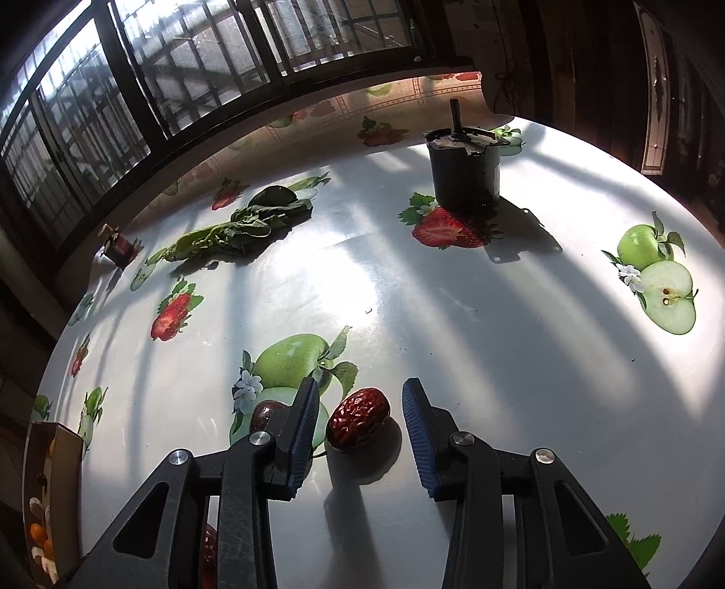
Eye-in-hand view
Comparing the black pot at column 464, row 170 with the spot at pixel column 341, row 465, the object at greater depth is the black pot at column 464, row 170.
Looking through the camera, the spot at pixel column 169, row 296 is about 10.1 inches away.
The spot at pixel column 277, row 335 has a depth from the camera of 6.9 inches.
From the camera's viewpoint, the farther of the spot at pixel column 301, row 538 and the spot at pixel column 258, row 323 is the spot at pixel column 258, row 323.
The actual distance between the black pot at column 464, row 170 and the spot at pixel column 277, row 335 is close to 6.9 inches.
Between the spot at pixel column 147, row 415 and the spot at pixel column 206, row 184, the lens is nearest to the spot at pixel column 147, row 415.
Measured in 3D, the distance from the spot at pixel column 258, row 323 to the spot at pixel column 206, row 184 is 15.7 inches.
